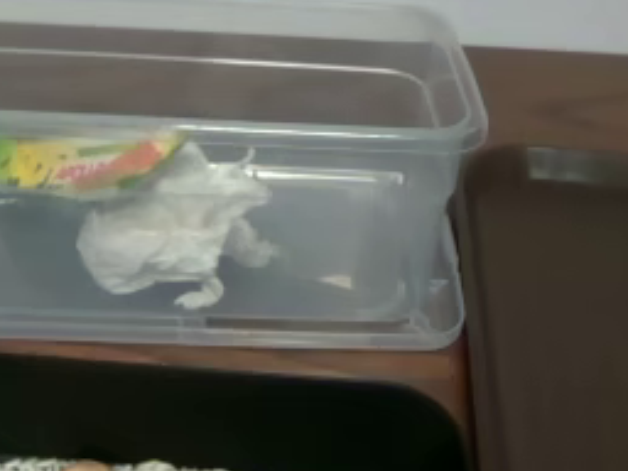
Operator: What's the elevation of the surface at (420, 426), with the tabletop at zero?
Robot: 0.029 metres
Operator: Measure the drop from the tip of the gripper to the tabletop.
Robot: 0.161 metres
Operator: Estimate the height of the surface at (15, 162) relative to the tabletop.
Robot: 0.077 metres
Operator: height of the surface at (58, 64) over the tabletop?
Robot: 0.062 metres
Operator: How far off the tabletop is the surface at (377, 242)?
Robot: 0.042 metres
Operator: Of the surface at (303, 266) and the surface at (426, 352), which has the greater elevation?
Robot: the surface at (303, 266)
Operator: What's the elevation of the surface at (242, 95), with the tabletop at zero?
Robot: 0.049 metres
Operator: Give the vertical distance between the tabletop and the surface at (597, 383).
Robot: 0.000 metres
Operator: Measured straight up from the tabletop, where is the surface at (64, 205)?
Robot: 0.056 metres
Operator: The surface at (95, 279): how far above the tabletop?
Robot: 0.022 metres
